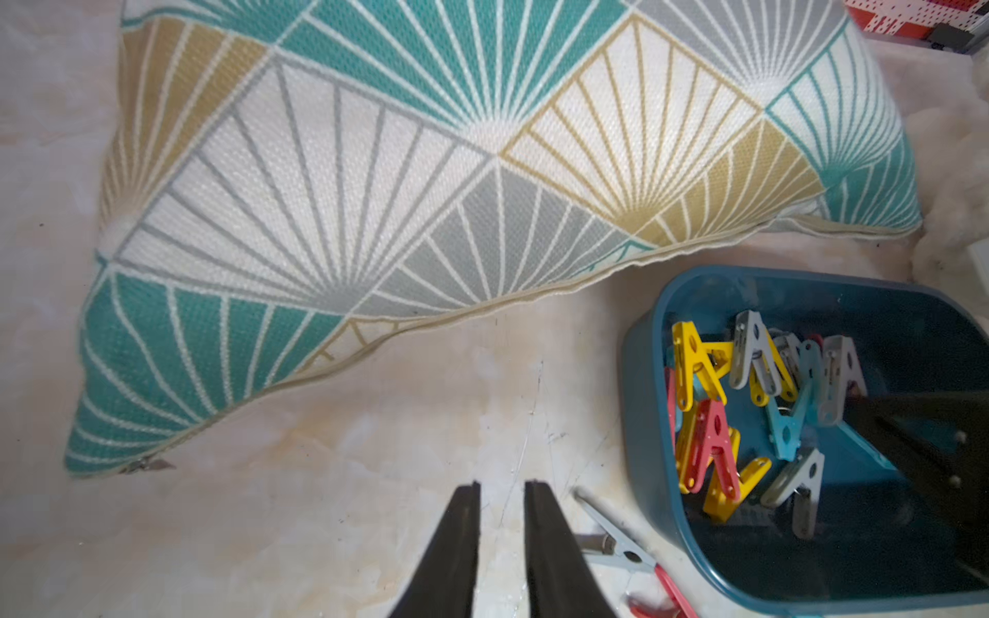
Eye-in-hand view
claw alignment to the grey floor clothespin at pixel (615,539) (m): right: 0.07 and down: 0.12
